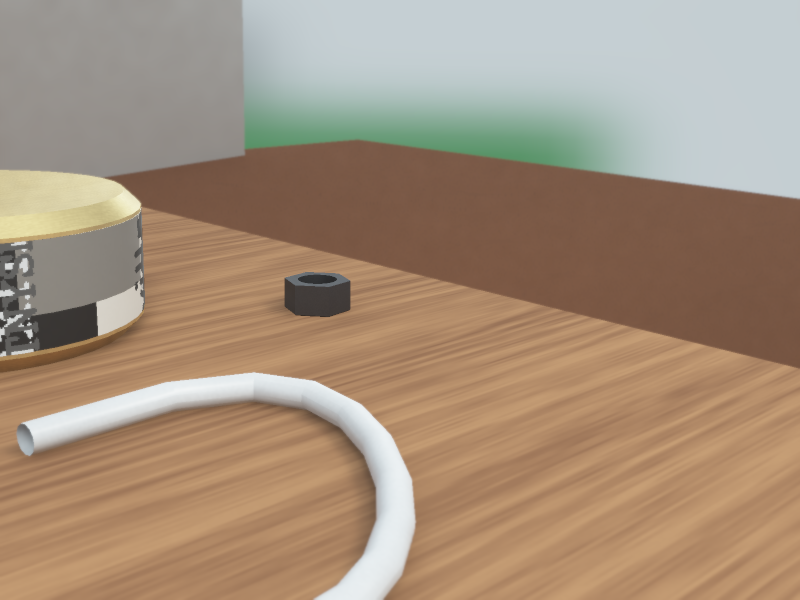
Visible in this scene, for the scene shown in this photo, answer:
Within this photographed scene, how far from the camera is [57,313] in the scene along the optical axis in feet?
0.782

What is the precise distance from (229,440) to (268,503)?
0.029 metres

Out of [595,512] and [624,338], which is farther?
[624,338]

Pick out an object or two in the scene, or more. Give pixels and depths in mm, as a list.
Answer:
- nut (317, 294): 286 mm

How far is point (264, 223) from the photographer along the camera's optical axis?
3754mm

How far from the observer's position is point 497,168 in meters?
5.308

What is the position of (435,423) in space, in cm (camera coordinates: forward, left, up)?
(21.3, -0.7, -2.5)

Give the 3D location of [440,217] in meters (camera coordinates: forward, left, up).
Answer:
(3.946, -0.150, 0.306)

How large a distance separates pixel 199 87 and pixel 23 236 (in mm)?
5160

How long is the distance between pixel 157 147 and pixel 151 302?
488.0cm

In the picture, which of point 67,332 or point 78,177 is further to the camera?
point 78,177

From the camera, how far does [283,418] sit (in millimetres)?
214

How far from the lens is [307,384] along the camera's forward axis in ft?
0.712

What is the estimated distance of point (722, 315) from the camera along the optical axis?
2.690 metres

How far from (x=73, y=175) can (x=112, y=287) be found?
54 millimetres

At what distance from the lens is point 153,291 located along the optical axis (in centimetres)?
31.0

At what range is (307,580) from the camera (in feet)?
0.501
